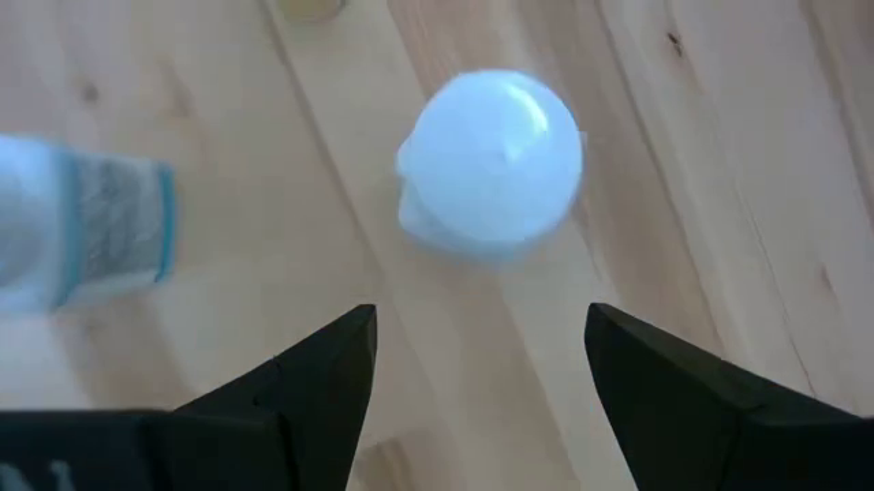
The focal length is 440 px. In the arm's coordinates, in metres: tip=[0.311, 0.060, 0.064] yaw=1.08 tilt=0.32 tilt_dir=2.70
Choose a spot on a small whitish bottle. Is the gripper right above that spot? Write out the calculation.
Small whitish bottle: pixel (86, 203)
Spot straight below the gripper: (471, 286)
Offset right in the picture ~ -0.118 m
Offset up in the picture ~ 0.031 m
Picture right, in the arm's axes = (cos(yaw), sin(yaw)) = (cos(1.08), sin(1.08)) = (0.471, 0.882)
Picture up, in the arm's axes = (-sin(yaw), cos(yaw)) = (-0.882, 0.471)
Move = offset right * picture right + offset up * picture up = -0.118 * (0.471, 0.882) + 0.031 * (-0.882, 0.471) = (-0.083, -0.089) m
Target = tip + move = (0.311, 0.060) + (-0.083, -0.089) = (0.228, -0.029) m
Length of the move = sqrt((-0.083)**2 + (-0.089)**2) = 0.122 m
Lined up (within 0.02 m)? 0.122 >= 0.02, so no
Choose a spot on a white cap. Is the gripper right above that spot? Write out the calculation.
White cap: pixel (489, 156)
Spot straight below the gripper: (471, 286)
Offset right in the picture ~ 0.001 m
Offset up in the picture ~ 0.039 m
Picture right, in the arm's axes = (cos(yaw), sin(yaw)) = (cos(1.08), sin(1.08)) = (0.471, 0.882)
Picture up, in the arm's axes = (-sin(yaw), cos(yaw)) = (-0.882, 0.471)
Move = offset right * picture right + offset up * picture up = 0.001 * (0.471, 0.882) + 0.039 * (-0.882, 0.471) = (-0.034, 0.019) m
Target = tip + move = (0.311, 0.060) + (-0.034, 0.019) = (0.277, 0.079) m
Length of the move = sqrt((-0.034)**2 + 0.019**2) = 0.039 m
Lined up (within 0.02 m)? 0.039 >= 0.02, so no
